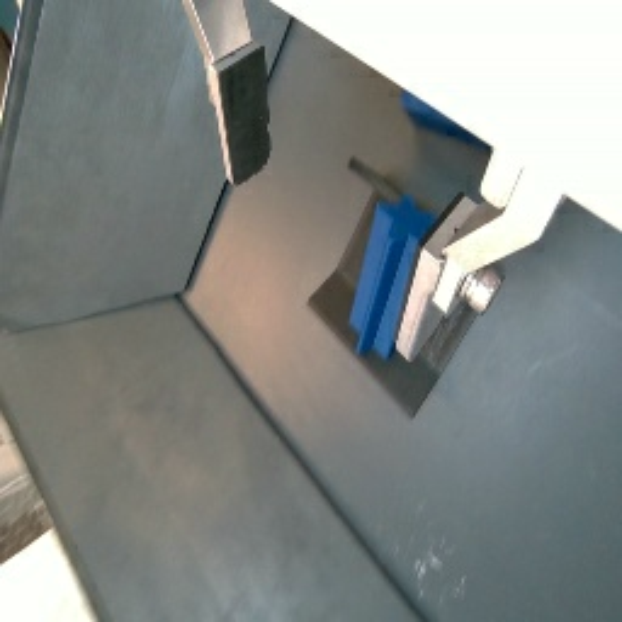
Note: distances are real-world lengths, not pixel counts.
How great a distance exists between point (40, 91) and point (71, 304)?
180mm

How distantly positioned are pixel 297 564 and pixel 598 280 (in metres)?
0.307

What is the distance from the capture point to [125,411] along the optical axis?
16.38 inches

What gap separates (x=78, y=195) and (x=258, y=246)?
0.657 ft

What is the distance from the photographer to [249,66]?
130mm

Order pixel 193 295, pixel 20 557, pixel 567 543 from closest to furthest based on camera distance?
pixel 567 543 → pixel 20 557 → pixel 193 295

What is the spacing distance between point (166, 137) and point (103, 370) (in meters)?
0.212

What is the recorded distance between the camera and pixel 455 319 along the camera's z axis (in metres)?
0.315

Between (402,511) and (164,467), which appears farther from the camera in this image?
(164,467)

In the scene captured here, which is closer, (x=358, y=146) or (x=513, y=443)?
(x=513, y=443)

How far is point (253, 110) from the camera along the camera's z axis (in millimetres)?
140

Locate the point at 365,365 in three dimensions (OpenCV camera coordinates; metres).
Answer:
(0.053, 0.035, 0.325)

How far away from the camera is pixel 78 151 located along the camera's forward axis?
394mm

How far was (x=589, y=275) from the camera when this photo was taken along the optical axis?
274 millimetres

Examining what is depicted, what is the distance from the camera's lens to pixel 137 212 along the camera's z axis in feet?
1.393

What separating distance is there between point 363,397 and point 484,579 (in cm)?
15.3

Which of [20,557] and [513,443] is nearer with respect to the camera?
[513,443]

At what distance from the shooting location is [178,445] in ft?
1.317

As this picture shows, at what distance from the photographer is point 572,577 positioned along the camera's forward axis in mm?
290

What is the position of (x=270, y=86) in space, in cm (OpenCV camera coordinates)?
(-3.5, -17.7, 39.7)

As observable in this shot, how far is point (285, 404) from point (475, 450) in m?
0.189

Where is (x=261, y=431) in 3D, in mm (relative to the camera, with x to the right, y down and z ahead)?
(-46, 97, 408)

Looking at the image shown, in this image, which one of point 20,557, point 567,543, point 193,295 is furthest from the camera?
point 193,295
